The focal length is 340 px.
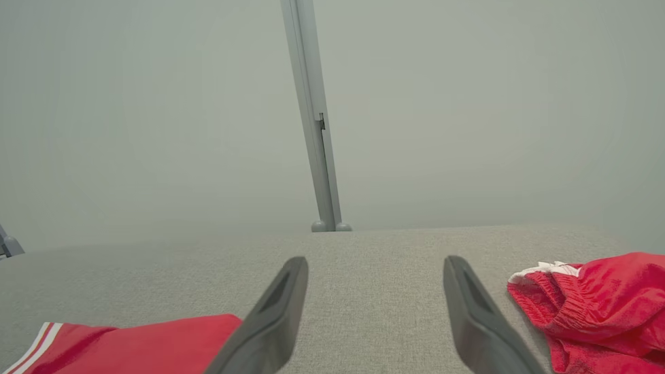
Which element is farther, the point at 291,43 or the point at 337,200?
the point at 337,200

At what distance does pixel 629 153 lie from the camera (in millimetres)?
644

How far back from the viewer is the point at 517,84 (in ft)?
2.15

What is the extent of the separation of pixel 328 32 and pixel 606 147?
0.61 meters

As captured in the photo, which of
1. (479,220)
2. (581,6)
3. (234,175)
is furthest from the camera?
(234,175)

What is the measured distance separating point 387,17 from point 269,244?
481 millimetres

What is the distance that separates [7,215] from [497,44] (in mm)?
1363

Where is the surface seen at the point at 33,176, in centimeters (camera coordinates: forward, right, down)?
(96.9, -79.9, -2.5)

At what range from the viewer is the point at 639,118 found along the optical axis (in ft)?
2.04

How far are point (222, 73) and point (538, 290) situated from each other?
73.7 centimetres

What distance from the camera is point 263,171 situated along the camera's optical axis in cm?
84.5

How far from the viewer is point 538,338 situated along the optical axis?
265mm

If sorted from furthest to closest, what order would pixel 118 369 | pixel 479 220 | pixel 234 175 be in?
pixel 234 175
pixel 479 220
pixel 118 369

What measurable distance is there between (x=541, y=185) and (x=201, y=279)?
69.6 centimetres

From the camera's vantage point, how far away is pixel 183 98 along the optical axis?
822 millimetres

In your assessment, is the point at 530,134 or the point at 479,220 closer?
the point at 530,134

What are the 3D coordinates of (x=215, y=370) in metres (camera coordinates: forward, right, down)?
(0.065, -0.024, 0.037)

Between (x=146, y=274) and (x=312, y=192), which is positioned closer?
(x=146, y=274)

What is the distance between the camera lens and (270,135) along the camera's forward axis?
2.661 ft

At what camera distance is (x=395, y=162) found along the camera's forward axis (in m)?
0.76

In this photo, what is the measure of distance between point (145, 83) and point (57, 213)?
0.50 meters

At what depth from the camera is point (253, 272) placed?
0.43 m

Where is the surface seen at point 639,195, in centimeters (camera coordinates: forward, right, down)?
(66.2, 67.2, 1.2)
